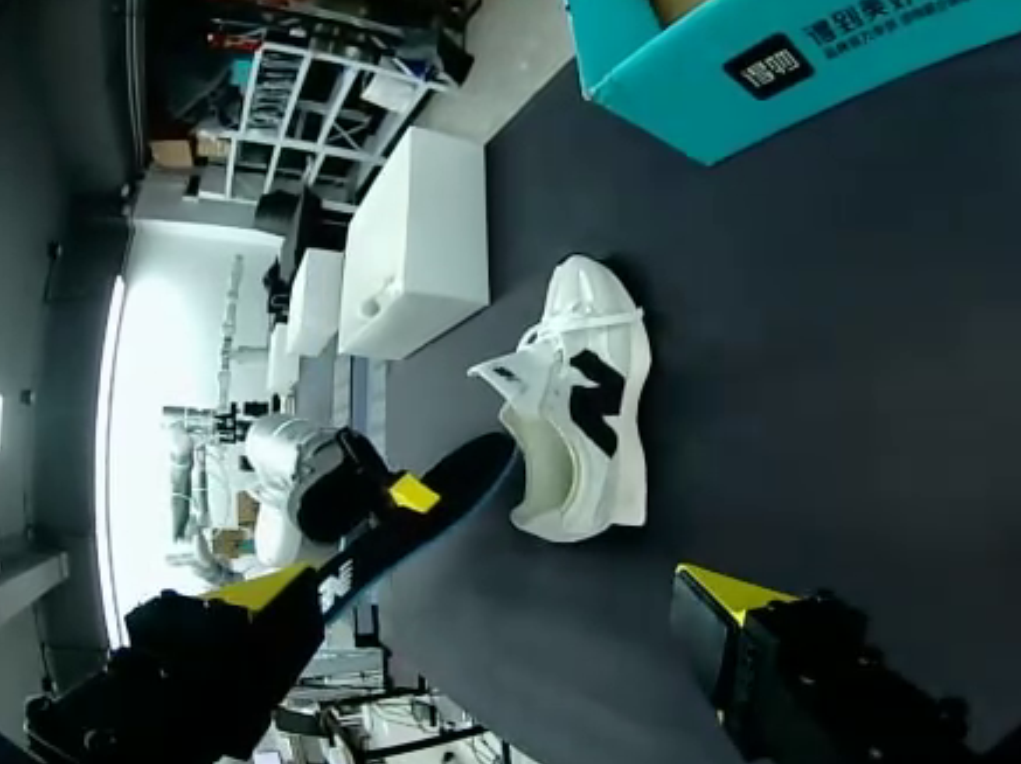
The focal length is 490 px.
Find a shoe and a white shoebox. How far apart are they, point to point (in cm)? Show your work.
Shoe: at (568, 386), depth ≈ 43.7 cm
White shoebox: at (419, 234), depth ≈ 68.0 cm
Offset in the image plane ≈ 28.7 cm
Depth offset = 68.0 − 43.7 = 24.3 cm
Distance = √(offset in the image plane² + depth offset²) = √(28.7² + 24.3²) = 37.6 cm
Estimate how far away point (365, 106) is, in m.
3.814
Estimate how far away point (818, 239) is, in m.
0.307
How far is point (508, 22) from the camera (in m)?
2.384
